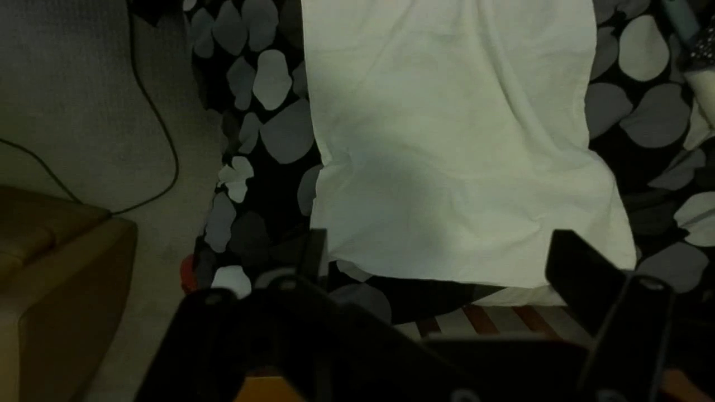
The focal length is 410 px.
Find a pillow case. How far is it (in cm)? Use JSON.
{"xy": [458, 139], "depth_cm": 56.9}
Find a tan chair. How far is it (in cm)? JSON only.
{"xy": [61, 290], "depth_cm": 93.2}
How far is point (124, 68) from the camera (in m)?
1.24
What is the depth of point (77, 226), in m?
1.16
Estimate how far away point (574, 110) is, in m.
0.59
